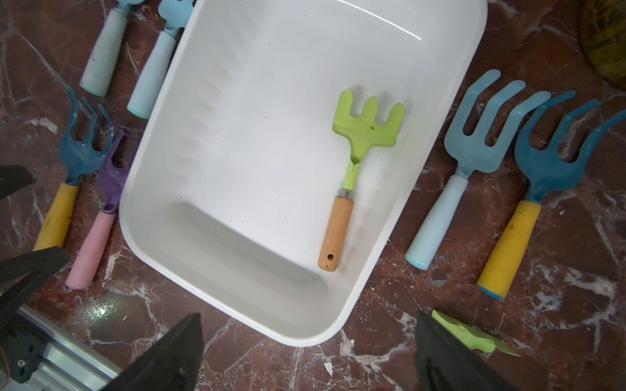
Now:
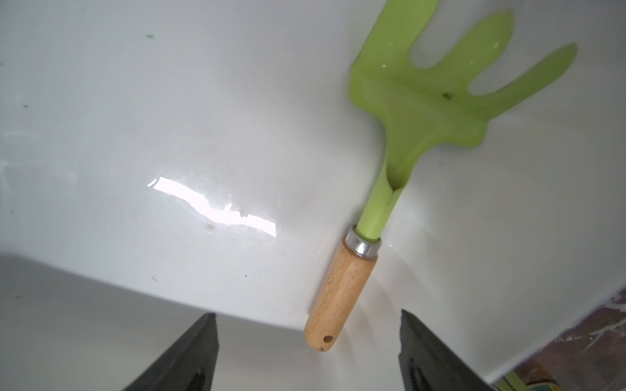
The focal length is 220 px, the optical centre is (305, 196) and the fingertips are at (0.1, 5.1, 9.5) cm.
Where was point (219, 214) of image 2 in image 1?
[279, 184]
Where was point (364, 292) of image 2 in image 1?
[350, 228]
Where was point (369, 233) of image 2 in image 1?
[347, 186]
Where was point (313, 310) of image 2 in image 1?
[323, 245]
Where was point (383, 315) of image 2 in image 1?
[360, 238]
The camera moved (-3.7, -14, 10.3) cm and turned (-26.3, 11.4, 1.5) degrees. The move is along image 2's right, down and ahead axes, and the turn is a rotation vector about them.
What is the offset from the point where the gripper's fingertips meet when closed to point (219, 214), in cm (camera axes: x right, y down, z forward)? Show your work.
Match in image 1: (279, 184)
Lens distortion: small
Corrected for the turn = (279, 184) rotated by (26.3, -11.4, -1.5) degrees = (223, 69)
Shift in y = 69 - 214 = -145 px
Pixels from centre = 69 - 196 = -127 px
Depth = (focal length * move down - pixels from centre * move ahead) / shift = (220 * (-14) - (-127) * 10.3) / (-145) = (-3080 - (-1308.1)) / (-145) = -1771.9 / (-145) = 12.2 cm
Right of the camera = (x - centre x) * depth / focal length = (219 - 305) * 12.2 / 220 = -4.8 cm
Down from the camera = (y - centre y) * depth / focal length = (214 - 196) * 12.2 / 220 = 1.0 cm
Offset = (right, down, depth) - fingertips = (-4.8, 1.0, 12.2) - (0.1, 5.1, 9.5) = (-4.9, -4.1, 2.7) cm
If I closed now, would that point be between the fingertips? no
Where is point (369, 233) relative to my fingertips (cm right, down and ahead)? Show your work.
Match in image 1: (347, 186)
Lens distortion: small
Corrected for the turn = (347, 186) rotated by (26.3, -11.4, -1.5) degrees = (303, 75)
Shift in y = 75 - 233 = -158 px
Pixels from centre = 75 - 196 = -121 px
Depth = (focal length * move down - pixels from centre * move ahead) / shift = (220 * (-14) - (-121) * 10.3) / (-158) = (-3080 - (-1246.3)) / (-158) = -1833.7 / (-158) = 11.6 cm
Right of the camera ~ 3.3 cm
Down from the camera ~ 1.8 cm
Offset = (right, down, depth) - fingertips = (3.3, 1.8, 11.6) - (0.1, 5.1, 9.5) = (3.2, -3.3, 2.1) cm
If I closed now, would that point be between the fingertips? no
